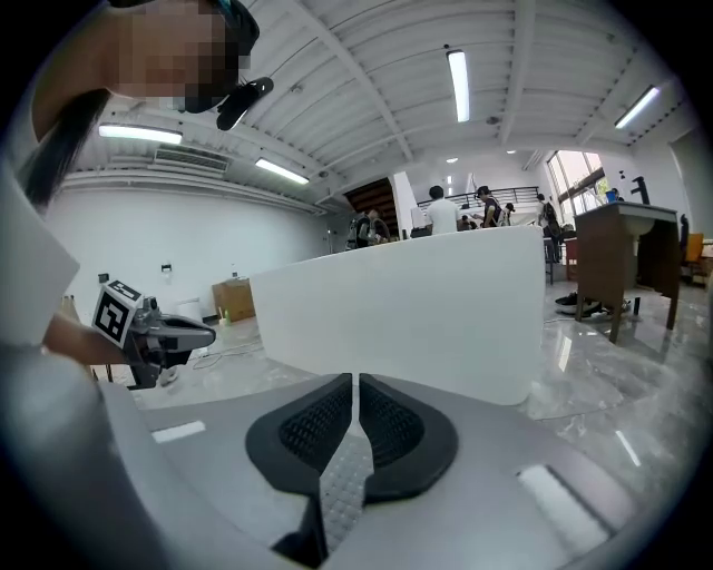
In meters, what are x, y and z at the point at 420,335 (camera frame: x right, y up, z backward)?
(0.196, -0.145, -0.493)

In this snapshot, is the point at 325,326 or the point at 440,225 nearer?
the point at 325,326

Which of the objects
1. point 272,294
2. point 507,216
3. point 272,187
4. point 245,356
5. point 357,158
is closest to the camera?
point 272,294

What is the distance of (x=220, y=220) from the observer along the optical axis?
2663 millimetres

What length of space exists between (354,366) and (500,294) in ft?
1.82

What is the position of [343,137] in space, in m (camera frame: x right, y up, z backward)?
(-0.224, 2.561, -2.297)

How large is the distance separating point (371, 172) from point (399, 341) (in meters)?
3.84

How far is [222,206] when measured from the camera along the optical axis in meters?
2.68

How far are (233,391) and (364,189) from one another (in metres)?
4.59

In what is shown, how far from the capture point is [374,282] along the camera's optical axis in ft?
1.79

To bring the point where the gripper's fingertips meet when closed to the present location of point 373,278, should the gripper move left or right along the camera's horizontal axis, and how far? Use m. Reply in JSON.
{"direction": "right", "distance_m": 0.062}

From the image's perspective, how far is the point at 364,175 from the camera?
332.8cm

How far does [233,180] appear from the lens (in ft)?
8.84

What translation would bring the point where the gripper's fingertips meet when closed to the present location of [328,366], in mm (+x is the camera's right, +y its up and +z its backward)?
(-121, -296, -602)

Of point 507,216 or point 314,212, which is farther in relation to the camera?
point 314,212

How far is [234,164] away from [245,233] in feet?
4.61

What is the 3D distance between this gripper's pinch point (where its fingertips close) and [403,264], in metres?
0.43

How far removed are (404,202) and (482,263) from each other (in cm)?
413.9

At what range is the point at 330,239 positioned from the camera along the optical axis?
5.35m

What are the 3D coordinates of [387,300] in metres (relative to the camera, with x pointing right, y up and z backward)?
(0.096, -0.037, -0.534)

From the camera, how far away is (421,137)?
7.718 ft

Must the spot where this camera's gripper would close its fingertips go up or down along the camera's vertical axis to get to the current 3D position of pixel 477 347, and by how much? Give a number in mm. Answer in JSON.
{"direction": "down", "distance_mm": 119}

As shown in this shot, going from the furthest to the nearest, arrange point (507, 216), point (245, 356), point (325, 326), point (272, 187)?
point (272, 187), point (507, 216), point (245, 356), point (325, 326)

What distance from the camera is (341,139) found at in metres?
2.34

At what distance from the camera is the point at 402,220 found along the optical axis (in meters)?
3.49

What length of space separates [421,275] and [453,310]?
0.14 m

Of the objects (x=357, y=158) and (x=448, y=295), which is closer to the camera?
(x=448, y=295)
